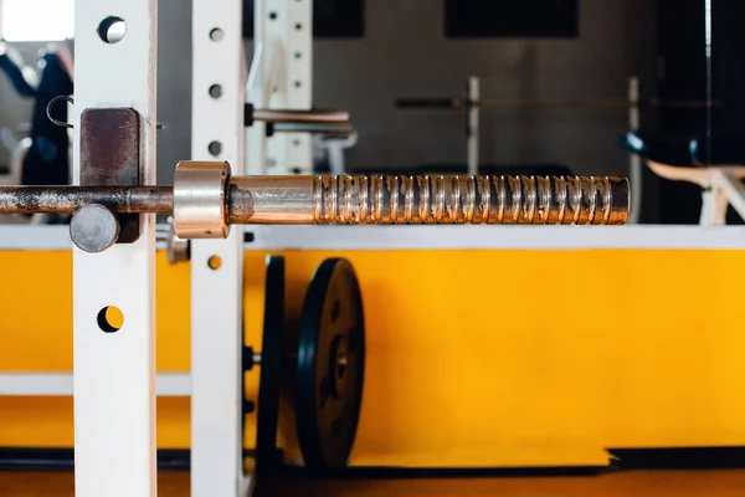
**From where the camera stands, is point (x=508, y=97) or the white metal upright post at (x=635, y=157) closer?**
The white metal upright post at (x=635, y=157).

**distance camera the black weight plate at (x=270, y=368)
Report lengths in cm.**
129.5 centimeters.

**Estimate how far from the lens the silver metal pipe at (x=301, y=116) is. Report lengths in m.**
1.263 meters.

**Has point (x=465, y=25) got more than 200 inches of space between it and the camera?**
No.

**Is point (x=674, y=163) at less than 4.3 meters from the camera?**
Yes.

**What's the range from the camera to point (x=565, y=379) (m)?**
1.532 meters.

